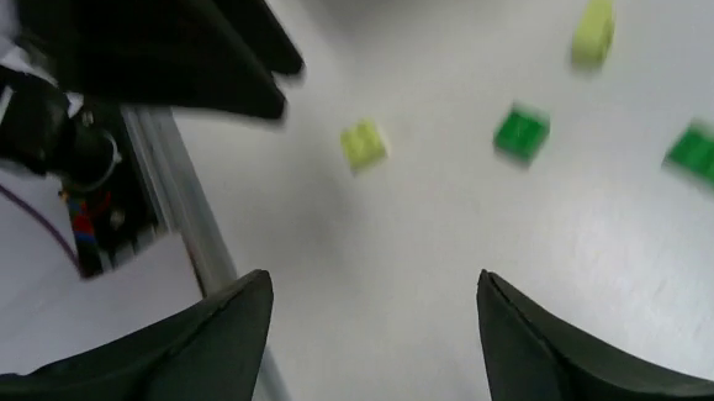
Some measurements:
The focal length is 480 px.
Question: With respect to the gripper, is the pale yellow-green plastic brick at (363, 143) located on the left or on the right?
Answer: Left.

Question: What is the current distance between the fingertips and the dark green lego at (708, 153), in cm?
Answer: 29.1 centimeters.

Question: Distance from the jaw tips to the pale yellow-green plastic brick at (363, 143) along the approach axis, in cm?
Answer: 23.3 centimeters.

